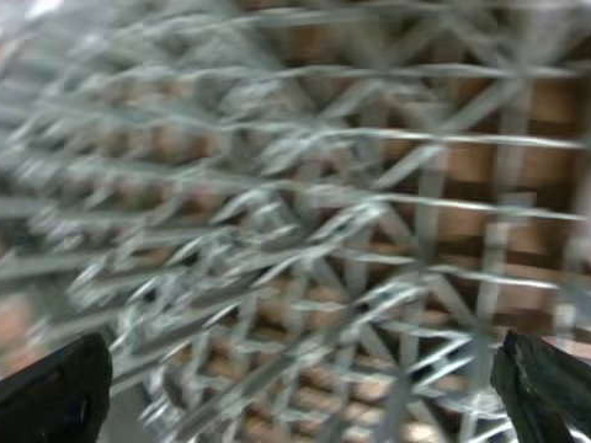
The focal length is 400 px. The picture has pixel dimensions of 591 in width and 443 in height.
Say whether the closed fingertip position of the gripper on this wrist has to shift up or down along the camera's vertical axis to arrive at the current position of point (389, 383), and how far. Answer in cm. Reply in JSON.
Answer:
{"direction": "down", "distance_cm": 6.3}

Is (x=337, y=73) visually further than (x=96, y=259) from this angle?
No

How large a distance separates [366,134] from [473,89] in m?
0.064

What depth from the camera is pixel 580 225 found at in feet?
0.646

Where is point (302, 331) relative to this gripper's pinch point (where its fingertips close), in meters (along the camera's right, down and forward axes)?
(0.005, 0.040, 0.177)

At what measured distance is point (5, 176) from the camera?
371 millimetres

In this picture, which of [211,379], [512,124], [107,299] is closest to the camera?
[512,124]

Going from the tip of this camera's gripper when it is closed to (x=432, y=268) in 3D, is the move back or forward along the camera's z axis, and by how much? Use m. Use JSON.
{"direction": "forward", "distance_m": 0.136}

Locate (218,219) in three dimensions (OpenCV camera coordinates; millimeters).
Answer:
(-56, -1, 291)

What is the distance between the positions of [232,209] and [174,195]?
5.6cm

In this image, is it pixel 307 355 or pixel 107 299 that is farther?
pixel 107 299

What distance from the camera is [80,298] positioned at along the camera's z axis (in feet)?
1.132

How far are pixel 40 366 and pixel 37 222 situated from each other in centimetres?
34.8

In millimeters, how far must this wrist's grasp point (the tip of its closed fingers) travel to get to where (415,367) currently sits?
167

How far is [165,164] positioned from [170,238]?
5.8 cm

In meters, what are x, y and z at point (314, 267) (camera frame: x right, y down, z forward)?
(0.013, 0.030, 0.264)

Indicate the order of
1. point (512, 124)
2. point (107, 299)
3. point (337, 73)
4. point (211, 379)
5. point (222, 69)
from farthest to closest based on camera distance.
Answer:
point (107, 299), point (211, 379), point (222, 69), point (337, 73), point (512, 124)

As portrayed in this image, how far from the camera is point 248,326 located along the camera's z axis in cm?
28.4

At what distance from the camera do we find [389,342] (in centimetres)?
24.5

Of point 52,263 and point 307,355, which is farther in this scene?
point 52,263

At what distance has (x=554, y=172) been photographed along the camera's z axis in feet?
0.689

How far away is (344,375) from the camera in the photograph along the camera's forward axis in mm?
254

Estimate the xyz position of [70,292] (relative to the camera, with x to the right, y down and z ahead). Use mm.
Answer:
(-194, 61, 344)

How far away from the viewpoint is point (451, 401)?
23.1 cm

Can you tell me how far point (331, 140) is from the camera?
0.254 metres

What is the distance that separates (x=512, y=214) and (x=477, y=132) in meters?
0.049
